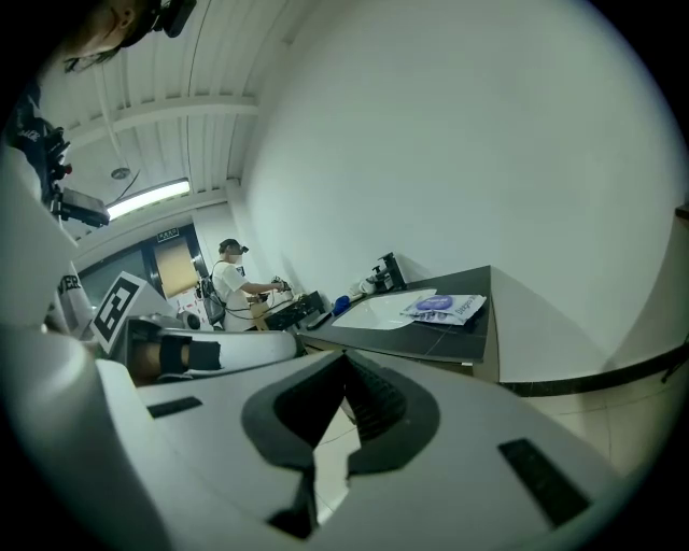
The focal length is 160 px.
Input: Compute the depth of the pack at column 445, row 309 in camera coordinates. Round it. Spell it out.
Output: Thirty-four centimetres.
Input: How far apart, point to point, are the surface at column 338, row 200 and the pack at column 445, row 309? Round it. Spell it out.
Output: Eighty-three centimetres.
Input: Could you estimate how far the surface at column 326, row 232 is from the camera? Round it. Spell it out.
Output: One hundred ten centimetres.
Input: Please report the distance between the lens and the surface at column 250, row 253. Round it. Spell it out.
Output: Two hundred twenty-eight centimetres.
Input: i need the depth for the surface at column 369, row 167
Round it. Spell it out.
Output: Seventy centimetres.
